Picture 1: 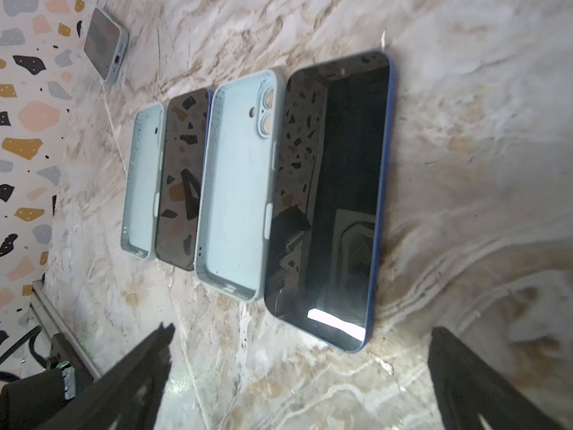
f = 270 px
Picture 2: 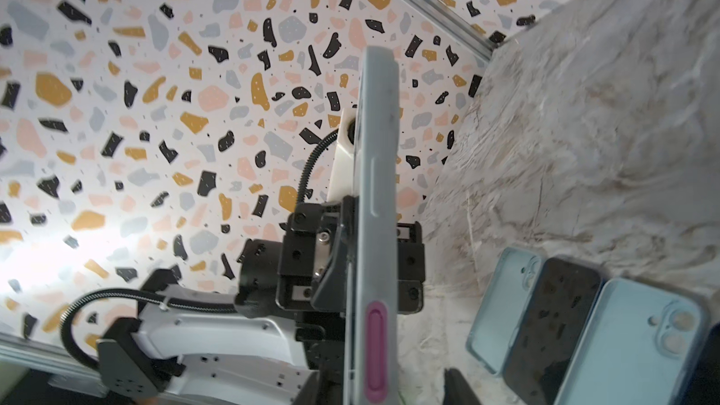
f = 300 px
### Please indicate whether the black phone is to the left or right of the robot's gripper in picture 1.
left

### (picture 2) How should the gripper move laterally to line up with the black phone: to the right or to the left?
right

